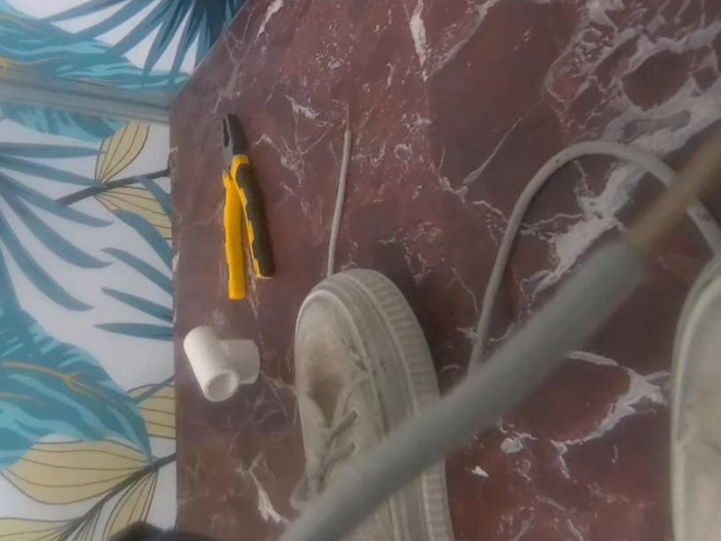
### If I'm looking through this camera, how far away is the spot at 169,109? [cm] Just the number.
77.1

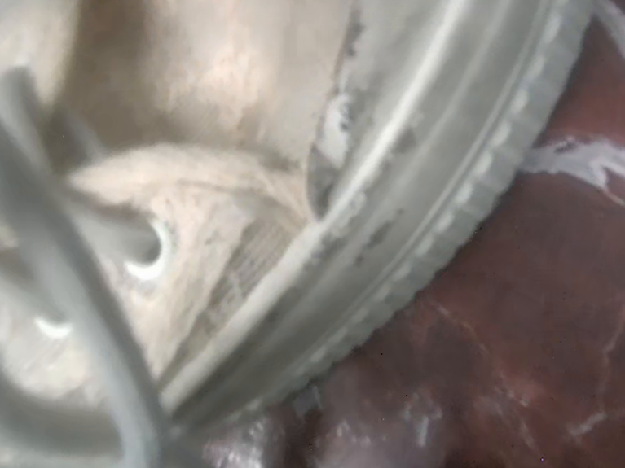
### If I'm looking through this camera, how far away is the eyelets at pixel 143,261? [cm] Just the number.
7.8

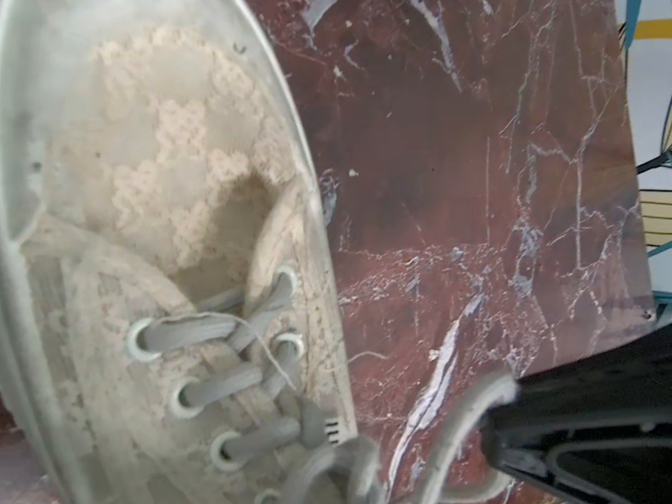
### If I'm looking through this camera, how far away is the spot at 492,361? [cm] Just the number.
28.9

